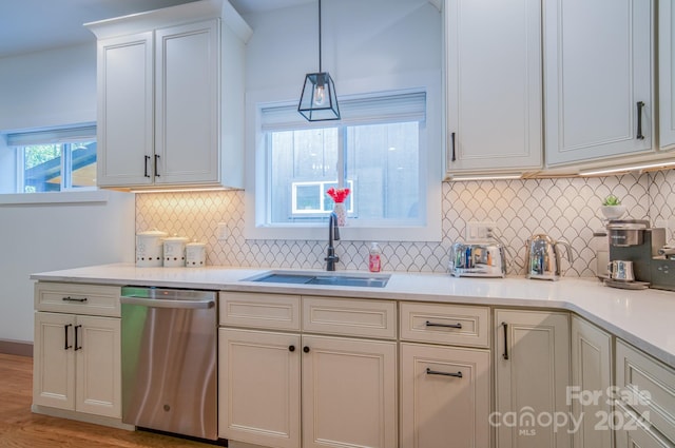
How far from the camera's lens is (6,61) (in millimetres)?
3072

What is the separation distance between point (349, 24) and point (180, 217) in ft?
6.20

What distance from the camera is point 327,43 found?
2309 millimetres

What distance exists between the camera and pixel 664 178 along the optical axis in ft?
5.47

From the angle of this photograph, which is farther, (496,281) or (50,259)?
(50,259)

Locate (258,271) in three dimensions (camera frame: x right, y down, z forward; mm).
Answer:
(-530, 320, 2236)

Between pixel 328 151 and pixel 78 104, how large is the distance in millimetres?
2241

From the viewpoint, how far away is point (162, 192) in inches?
104

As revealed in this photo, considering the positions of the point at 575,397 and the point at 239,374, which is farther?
the point at 239,374

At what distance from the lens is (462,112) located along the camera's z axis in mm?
1782

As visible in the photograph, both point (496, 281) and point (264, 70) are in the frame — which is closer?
point (496, 281)

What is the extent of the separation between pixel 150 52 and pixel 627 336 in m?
2.93

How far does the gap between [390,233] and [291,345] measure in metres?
0.96

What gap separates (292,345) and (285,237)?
89 centimetres

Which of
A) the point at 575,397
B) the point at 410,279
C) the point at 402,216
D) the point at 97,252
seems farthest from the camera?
the point at 97,252

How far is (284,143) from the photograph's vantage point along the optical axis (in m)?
2.56

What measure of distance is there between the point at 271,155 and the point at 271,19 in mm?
974

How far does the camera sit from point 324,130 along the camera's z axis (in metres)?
2.46

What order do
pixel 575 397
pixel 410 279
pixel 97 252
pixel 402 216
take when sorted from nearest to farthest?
pixel 575 397
pixel 410 279
pixel 402 216
pixel 97 252

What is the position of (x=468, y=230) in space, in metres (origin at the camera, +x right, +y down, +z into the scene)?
(0.83, 0.04, 2.08)

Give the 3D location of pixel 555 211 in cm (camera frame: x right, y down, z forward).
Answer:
(129, -8, 197)

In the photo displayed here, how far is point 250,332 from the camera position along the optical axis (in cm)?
174

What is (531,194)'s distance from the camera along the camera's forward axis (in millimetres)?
2006
